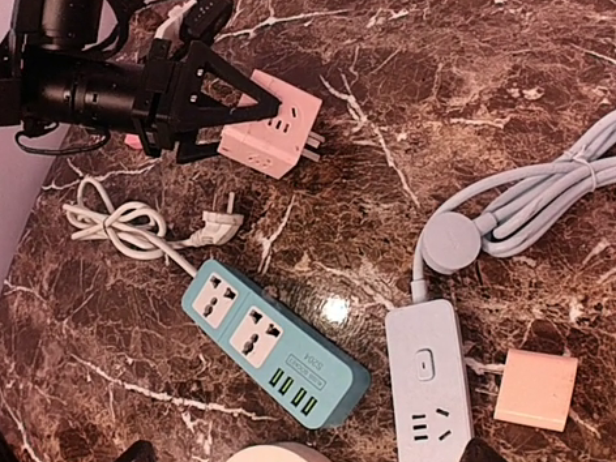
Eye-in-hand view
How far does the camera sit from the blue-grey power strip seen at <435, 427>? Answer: It's about 23.1 centimeters away.
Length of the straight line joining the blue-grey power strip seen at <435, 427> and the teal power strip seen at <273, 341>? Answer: 12.2 centimeters
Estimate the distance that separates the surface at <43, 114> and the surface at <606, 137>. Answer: 40.3 centimeters
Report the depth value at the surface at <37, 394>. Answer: Roughly 45.9 centimeters from the viewpoint.
